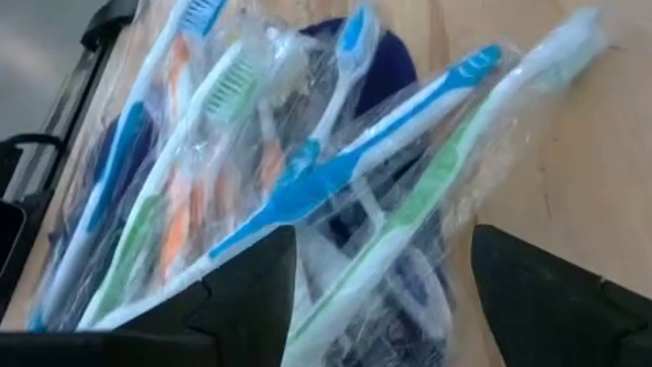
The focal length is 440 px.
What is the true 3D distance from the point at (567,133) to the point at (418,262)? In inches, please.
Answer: about 2.6 in
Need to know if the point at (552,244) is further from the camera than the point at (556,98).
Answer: nope
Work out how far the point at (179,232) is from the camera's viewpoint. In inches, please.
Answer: about 6.2 in
